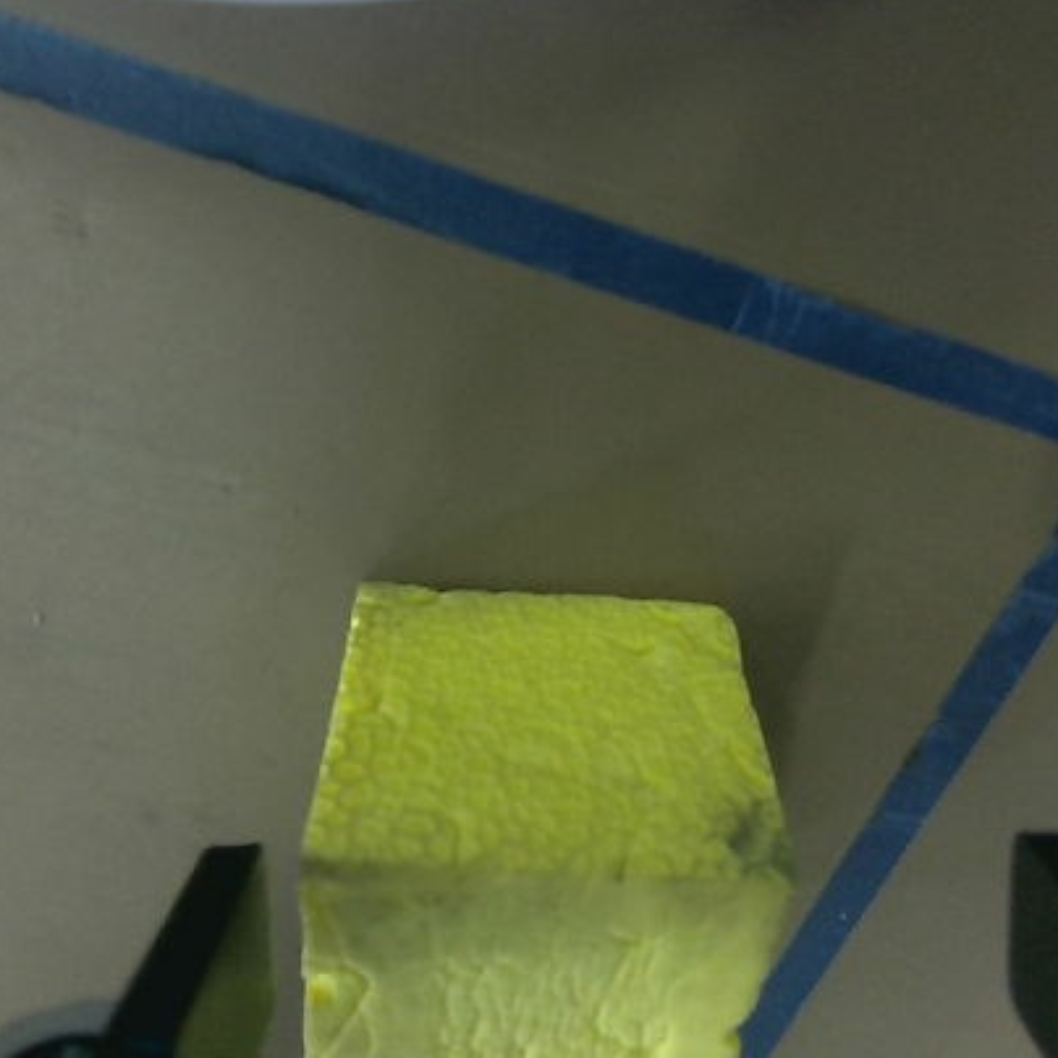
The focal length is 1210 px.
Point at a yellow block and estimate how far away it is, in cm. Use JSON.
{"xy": [540, 807], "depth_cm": 14.9}
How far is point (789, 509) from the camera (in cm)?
18.6
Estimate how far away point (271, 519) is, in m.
0.185
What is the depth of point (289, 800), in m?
0.210
